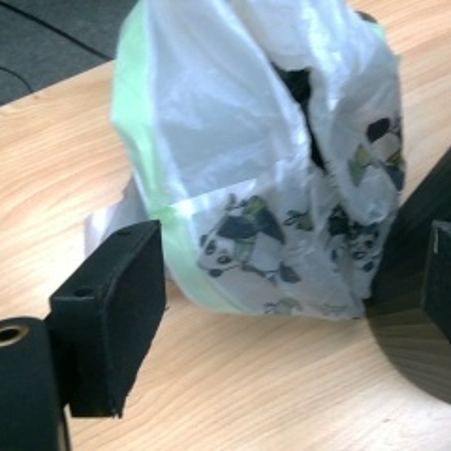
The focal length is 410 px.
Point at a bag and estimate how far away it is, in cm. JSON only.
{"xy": [269, 158], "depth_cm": 23.8}
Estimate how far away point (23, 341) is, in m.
0.064
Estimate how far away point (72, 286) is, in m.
0.072
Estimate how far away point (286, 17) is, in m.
0.229
